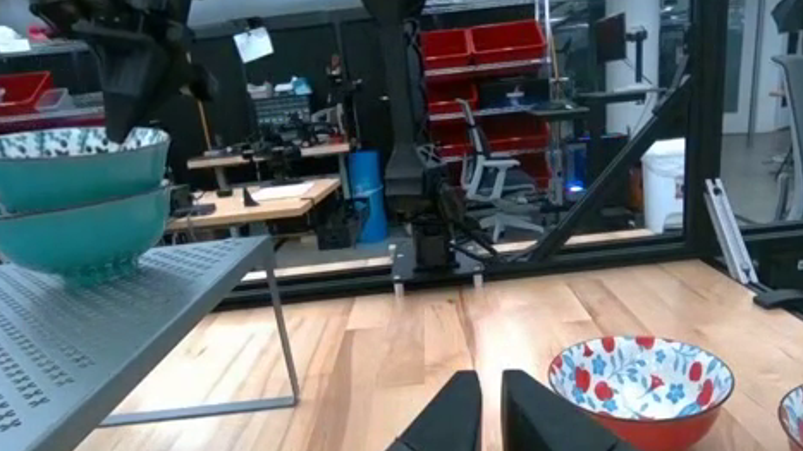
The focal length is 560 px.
Q1. How far do I shift left or right to line up with the red-flowered mini bowl at [650, 383]?
A1. right by 148 millimeters

Q2. How far do I shift left or right to line up with the teal bowl at [47, 169]?
A2. left by 233 millimeters

Q3. From what the wrist cam shows, up or down to be dead-on the teal bowl at [47, 169]?
A3. up

Q4. In gripper-forward terms, how far away is the teal bowl at [47, 169] from the tips?
A4. approximately 219 millimeters

Q5. Along the gripper's forward direction, how far do the fingertips have left to the red-flowered mini bowl at [650, 383]?
A5. approximately 283 millimeters

